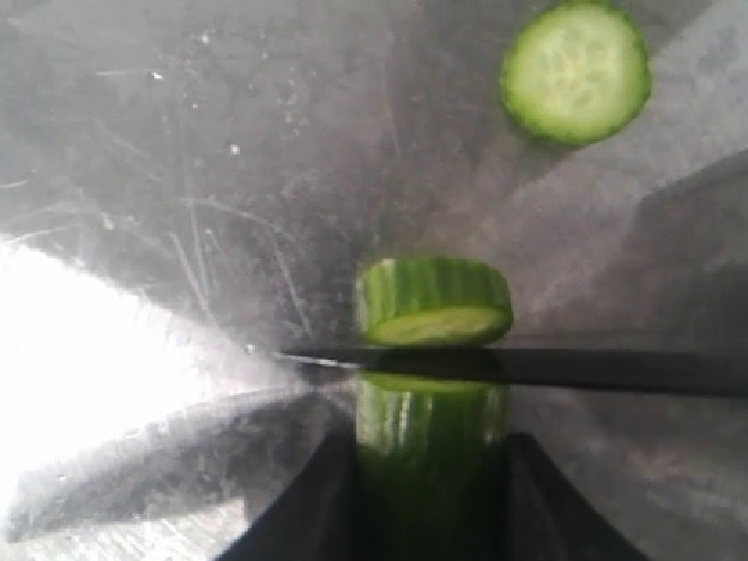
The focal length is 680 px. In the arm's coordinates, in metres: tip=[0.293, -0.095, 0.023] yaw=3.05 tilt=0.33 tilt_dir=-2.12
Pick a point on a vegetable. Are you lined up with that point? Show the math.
Vegetable: at (430, 528)
Spot straight below the gripper: (428, 483)
Error right in the picture ~ -0.003 m
Error up in the picture ~ 0.000 m
Picture right, in the arm's axes = (cos(yaw), sin(yaw)) = (cos(3.05), sin(3.05)) = (-0.996, 0.091)
Picture up, in the arm's axes = (-sin(yaw), cos(yaw)) = (-0.091, -0.996)
Move = error right * picture right + error up * picture up = -0.003 * (-0.996, 0.091) + 0.000 * (-0.091, -0.996) = (0.003, 0.000) m
Goal = tip + move = (0.293, -0.095) + (0.003, 0.000) = (0.296, -0.095) m
Length of the move = sqrt(0.003**2 + 0.000**2) = 0.003 m
Lined up (within 0.02 m)? 0.003 < 0.02, so yes
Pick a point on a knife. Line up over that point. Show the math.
Knife: at (628, 370)
Spot straight below the gripper: (428, 483)
Error right in the picture ~ 0.038 m
Error up in the picture ~ 0.019 m
Picture right, in the arm's axes = (cos(yaw), sin(yaw)) = (cos(3.05), sin(3.05)) = (-0.996, 0.091)
Picture up, in the arm's axes = (-sin(yaw), cos(yaw)) = (-0.091, -0.996)
Move = error right * picture right + error up * picture up = 0.038 * (-0.996, 0.091) + 0.019 * (-0.091, -0.996) = (-0.040, -0.015) m
Goal = tip + move = (0.293, -0.095) + (-0.040, -0.015) = (0.253, -0.110) m
Length of the move = sqrt((-0.040)**2 + (-0.015)**2) = 0.043 m
Already lined up (within 0.02 m)? 0.043 >= 0.02, so no
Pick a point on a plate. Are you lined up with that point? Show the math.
Plate: at (144, 208)
Spot straight below the gripper: (428, 483)
Error right in the picture ~ -0.047 m
Error up in the picture ~ 0.048 m
Picture right, in the arm's axes = (cos(yaw), sin(yaw)) = (cos(3.05), sin(3.05)) = (-0.996, 0.091)
Picture up, in the arm's axes = (-sin(yaw), cos(yaw)) = (-0.091, -0.996)
Move = error right * picture right + error up * picture up = -0.047 * (-0.996, 0.091) + 0.048 * (-0.091, -0.996) = (0.042, -0.052) m
Goal = tip + move = (0.293, -0.095) + (0.042, -0.052) = (0.335, -0.147) m
Length of the move = sqrt(0.042**2 + (-0.052)**2) = 0.067 m
Lined up (within 0.02 m)? 0.067 >= 0.02, so no
